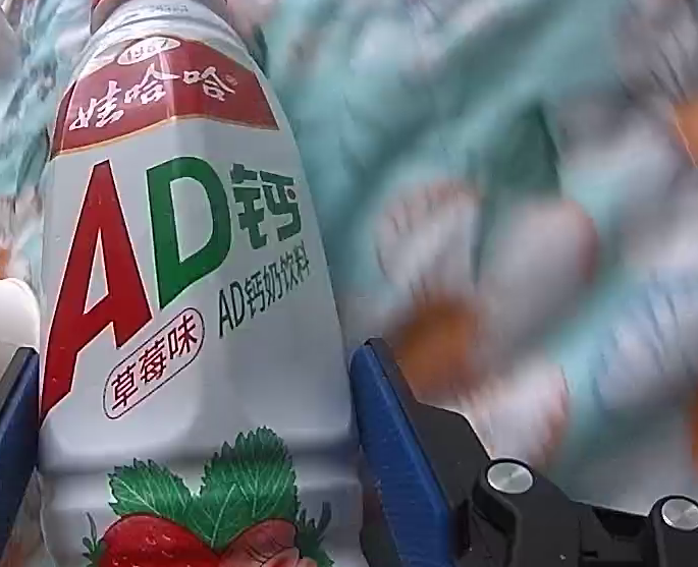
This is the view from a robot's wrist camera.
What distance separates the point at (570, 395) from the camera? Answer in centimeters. Approximately 12.9 cm.
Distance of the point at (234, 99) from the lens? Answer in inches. That's 4.9 in.
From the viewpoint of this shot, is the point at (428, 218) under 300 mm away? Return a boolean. true
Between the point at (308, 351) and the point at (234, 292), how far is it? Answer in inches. Somewhere around 0.7 in.
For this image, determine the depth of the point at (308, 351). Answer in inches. The camera is 4.5 in from the point at (308, 351).
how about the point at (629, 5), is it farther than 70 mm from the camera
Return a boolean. true
